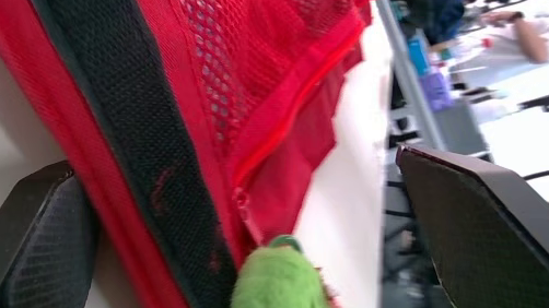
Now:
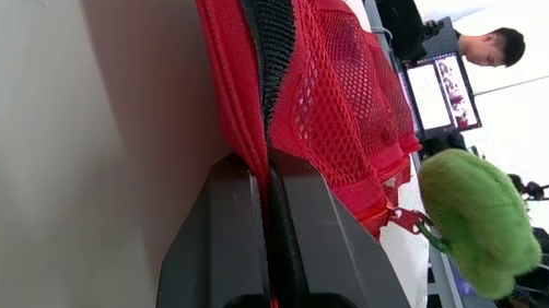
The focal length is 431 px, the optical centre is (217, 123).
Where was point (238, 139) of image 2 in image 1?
moved
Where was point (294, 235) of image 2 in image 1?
on the gripper
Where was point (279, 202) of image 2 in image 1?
on the gripper
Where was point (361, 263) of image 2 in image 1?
on the gripper
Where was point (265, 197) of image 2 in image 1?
on the gripper
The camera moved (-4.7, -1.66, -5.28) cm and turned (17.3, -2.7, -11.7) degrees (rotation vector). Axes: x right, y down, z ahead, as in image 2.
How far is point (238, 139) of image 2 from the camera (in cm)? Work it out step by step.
In image 1: it moved, so can't triangulate
Depth by eye ≈ 8.1 cm
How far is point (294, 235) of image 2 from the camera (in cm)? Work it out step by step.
In image 1: it moves with the camera, so can't triangulate
Depth by eye ≈ 6.5 cm
